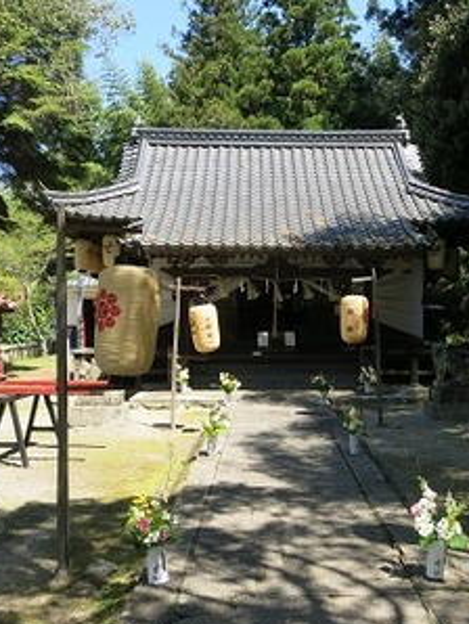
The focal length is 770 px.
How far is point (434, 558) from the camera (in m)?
4.816
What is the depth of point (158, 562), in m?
4.699
